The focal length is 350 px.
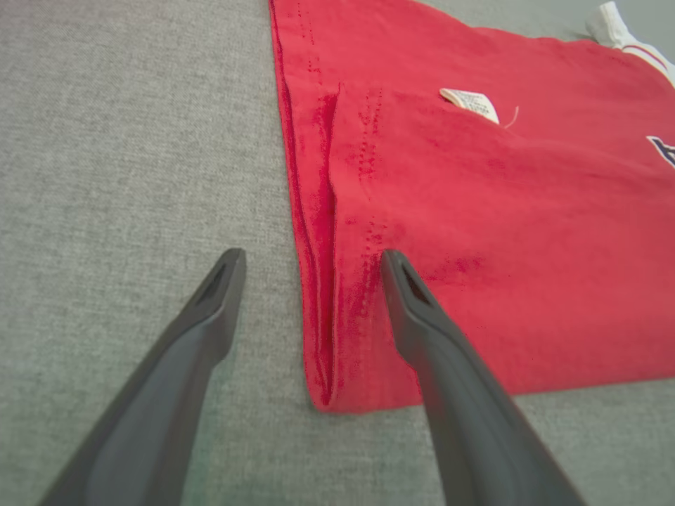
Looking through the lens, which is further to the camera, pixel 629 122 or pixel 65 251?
pixel 629 122

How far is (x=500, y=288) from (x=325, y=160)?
0.080m

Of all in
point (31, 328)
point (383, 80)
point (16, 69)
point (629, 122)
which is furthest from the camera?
point (629, 122)

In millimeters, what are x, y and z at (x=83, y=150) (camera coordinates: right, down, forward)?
(-85, -34, 105)

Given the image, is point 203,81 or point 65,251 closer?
point 65,251

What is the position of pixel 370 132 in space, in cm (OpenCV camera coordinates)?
(1.3, -4.9, 13.8)

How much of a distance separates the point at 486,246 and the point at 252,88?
11.4 cm

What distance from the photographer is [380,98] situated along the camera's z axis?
0.145 m

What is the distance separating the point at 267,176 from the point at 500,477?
10.5cm

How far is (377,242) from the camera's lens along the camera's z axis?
118 millimetres

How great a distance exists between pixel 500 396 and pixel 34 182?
0.449ft

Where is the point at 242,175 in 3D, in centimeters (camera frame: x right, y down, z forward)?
(-3.4, -2.8, 12.0)

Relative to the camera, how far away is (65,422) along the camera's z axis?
78mm

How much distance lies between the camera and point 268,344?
0.100 m

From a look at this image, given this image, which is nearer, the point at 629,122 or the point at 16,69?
the point at 16,69

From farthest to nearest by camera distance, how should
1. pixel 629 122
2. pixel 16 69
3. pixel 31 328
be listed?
pixel 629 122, pixel 16 69, pixel 31 328

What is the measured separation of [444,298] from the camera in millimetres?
122

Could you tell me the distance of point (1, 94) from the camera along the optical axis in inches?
4.10

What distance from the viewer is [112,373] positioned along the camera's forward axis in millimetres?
85

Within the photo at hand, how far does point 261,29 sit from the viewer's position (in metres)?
0.162

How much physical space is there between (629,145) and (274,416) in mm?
238

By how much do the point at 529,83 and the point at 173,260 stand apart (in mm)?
218

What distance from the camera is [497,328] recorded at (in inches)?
4.89
